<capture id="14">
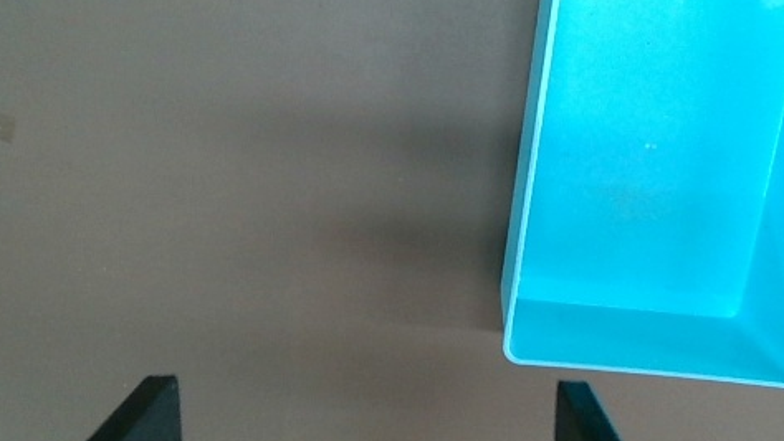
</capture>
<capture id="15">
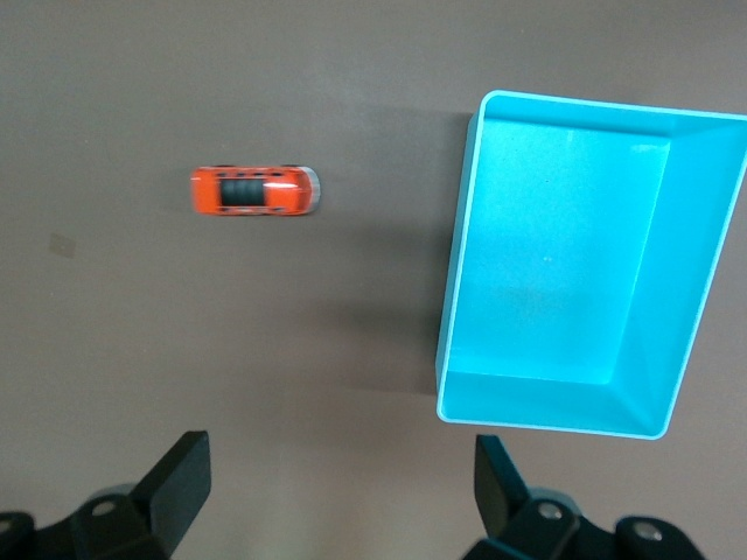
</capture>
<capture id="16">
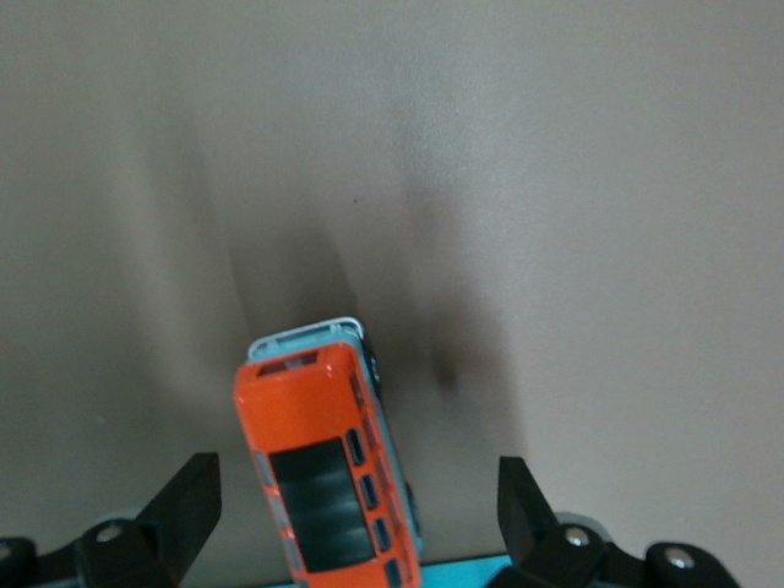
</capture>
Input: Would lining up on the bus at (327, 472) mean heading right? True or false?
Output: False
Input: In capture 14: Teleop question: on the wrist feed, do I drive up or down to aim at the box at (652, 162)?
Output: Up
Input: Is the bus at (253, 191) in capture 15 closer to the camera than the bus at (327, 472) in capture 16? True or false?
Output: False
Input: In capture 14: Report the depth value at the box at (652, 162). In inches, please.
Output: 21.7 in
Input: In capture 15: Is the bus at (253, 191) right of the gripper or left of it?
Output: Left
